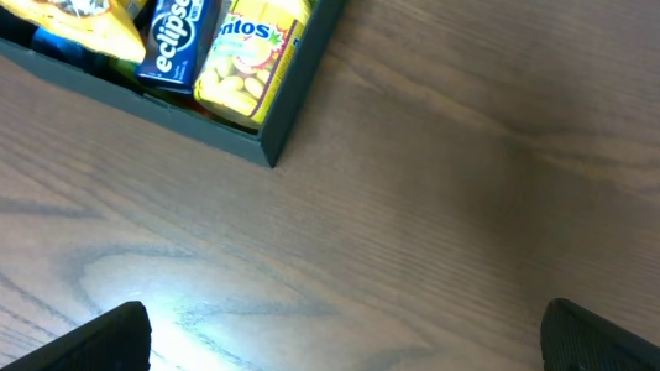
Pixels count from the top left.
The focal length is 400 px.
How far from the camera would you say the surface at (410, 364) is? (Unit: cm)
I'd say 30.2 centimetres.
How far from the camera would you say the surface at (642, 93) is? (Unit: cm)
I'd say 35.1 centimetres.
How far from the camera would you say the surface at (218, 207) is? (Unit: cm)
I'd say 31.6 centimetres.
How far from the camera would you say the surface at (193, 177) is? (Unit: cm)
I'd say 31.9 centimetres.
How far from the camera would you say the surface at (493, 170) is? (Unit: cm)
I'd say 33.2 centimetres.
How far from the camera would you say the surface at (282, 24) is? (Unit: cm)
I'd say 25.7 centimetres.
